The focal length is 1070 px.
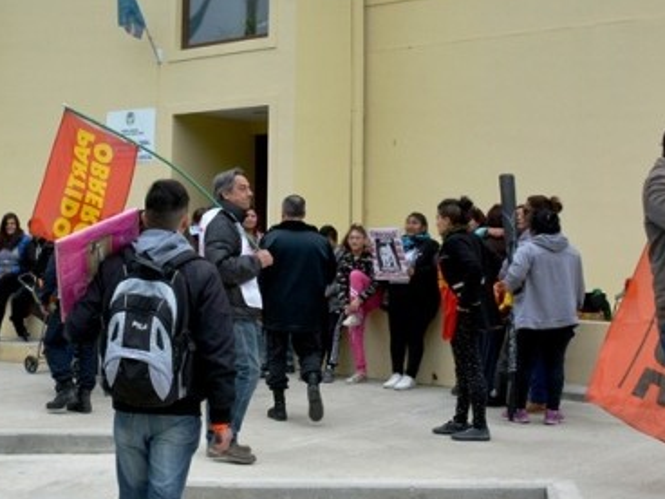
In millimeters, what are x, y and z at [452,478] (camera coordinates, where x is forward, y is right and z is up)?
(6796, 725, -1409)

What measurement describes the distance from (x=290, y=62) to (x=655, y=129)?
13.0 feet

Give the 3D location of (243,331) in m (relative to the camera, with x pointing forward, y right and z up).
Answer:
(7.43, -0.63, -0.57)

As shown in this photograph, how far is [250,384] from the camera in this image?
7.32 metres

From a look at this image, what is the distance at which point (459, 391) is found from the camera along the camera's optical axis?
8.44 metres

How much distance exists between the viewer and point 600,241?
38.0 feet

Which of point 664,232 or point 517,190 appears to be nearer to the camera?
point 664,232

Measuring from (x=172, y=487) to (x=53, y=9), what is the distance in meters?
11.7

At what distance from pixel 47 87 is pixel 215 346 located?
36.5 ft

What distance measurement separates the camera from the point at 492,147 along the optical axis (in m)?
12.2

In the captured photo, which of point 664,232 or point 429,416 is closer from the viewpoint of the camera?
point 664,232

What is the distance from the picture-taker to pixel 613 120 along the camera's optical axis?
11549mm

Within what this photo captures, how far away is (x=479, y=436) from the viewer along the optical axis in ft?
27.4

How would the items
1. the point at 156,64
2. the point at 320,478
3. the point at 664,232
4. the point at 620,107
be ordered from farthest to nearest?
the point at 156,64 → the point at 620,107 → the point at 320,478 → the point at 664,232

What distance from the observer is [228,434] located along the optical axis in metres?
7.23

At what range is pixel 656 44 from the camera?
37.3 feet

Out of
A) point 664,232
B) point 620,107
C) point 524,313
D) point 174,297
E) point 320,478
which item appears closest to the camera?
point 174,297

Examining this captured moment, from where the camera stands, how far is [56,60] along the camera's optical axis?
14572 mm

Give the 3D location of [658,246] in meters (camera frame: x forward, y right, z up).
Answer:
(5.24, 1.50, 0.02)

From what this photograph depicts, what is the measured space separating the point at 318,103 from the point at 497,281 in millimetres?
3769

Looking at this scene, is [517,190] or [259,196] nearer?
[517,190]

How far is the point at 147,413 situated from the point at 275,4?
8.89m

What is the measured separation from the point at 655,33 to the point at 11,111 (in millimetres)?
8683
